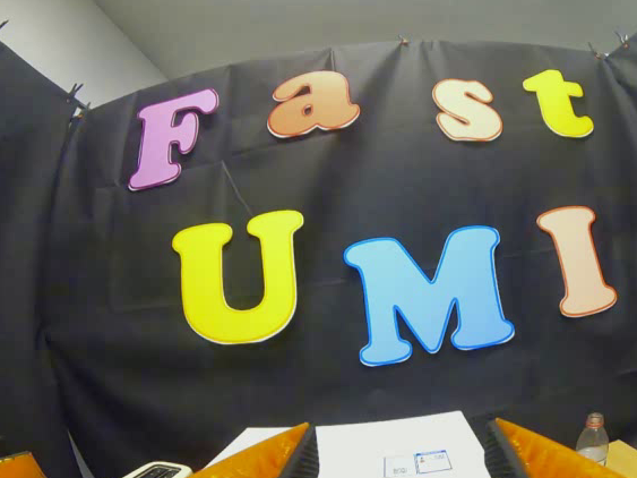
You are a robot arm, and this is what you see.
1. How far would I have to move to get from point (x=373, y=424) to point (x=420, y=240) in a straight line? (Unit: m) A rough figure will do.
0.46 meters or so.
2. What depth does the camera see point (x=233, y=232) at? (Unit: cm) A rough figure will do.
Around 85 centimeters.
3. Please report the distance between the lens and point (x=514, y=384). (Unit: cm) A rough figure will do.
The camera is 68 centimeters from point (x=514, y=384).
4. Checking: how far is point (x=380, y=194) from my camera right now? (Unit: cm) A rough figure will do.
It's about 83 centimeters away.
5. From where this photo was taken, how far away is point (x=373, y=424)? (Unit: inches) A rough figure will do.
Estimated at 23 inches.
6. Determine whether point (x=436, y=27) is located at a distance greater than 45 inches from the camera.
Yes
